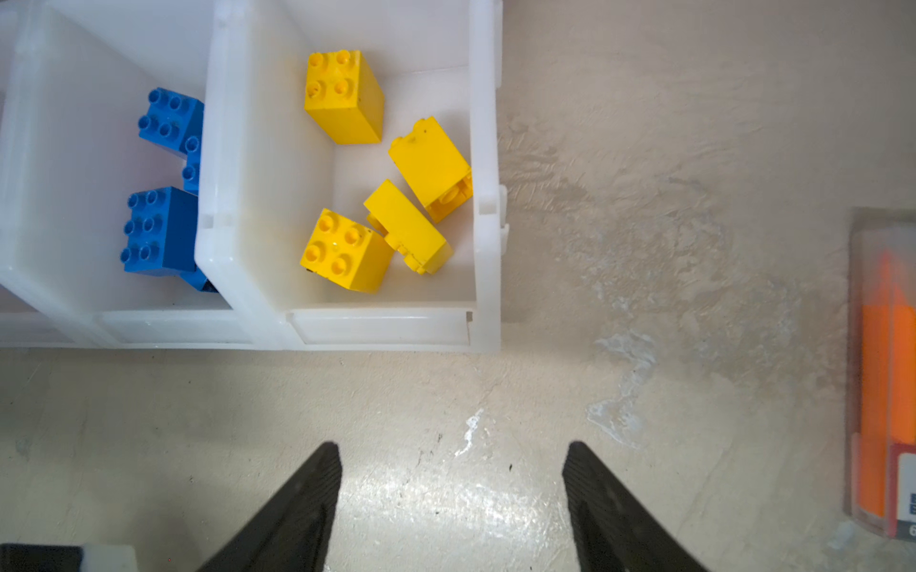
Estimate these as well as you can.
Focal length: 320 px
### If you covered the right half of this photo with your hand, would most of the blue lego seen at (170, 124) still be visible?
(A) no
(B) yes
B

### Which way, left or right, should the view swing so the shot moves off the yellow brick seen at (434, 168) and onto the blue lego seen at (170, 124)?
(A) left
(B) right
A

